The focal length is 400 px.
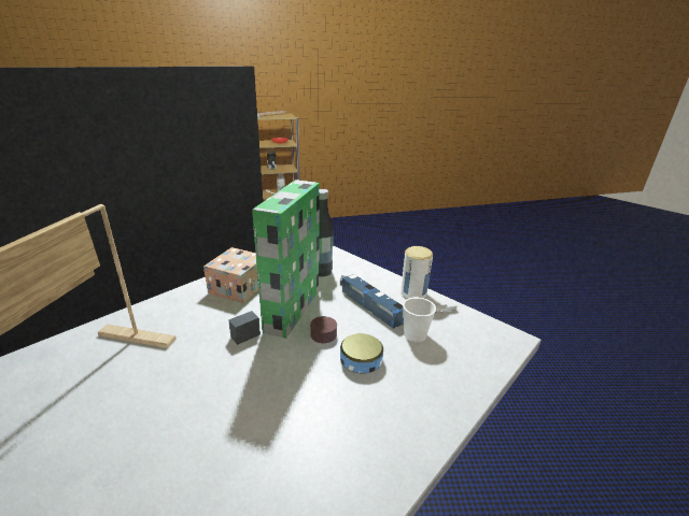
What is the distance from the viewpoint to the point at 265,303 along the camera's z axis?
81.0 cm

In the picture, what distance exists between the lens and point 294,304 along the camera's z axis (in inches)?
33.40

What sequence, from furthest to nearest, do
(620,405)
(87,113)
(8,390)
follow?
(620,405), (87,113), (8,390)

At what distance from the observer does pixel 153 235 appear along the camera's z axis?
46.41 inches

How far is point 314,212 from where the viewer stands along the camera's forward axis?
0.876 metres

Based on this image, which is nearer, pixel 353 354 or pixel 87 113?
pixel 353 354

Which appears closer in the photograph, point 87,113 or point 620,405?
point 87,113

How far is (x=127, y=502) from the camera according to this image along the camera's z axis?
0.530 metres

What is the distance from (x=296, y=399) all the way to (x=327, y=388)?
60 millimetres

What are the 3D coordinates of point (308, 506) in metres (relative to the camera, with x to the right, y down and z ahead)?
(-0.049, 0.336, 0.533)

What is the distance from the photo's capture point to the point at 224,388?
0.710 meters

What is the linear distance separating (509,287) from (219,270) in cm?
220.1

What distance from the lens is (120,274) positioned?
747 millimetres

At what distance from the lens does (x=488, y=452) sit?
5.046 feet

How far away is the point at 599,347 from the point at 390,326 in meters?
1.788

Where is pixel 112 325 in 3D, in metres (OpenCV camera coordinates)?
(-0.491, 0.142, 0.838)

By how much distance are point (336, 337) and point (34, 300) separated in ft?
1.712

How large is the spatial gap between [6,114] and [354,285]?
2.764ft

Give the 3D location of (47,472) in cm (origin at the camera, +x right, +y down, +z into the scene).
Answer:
(-42.2, 30.5, 56.3)

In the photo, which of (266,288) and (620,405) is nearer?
(266,288)

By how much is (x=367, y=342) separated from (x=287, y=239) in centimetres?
25.6

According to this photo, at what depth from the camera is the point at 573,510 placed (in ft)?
4.437

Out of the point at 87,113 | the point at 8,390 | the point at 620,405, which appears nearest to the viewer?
the point at 8,390
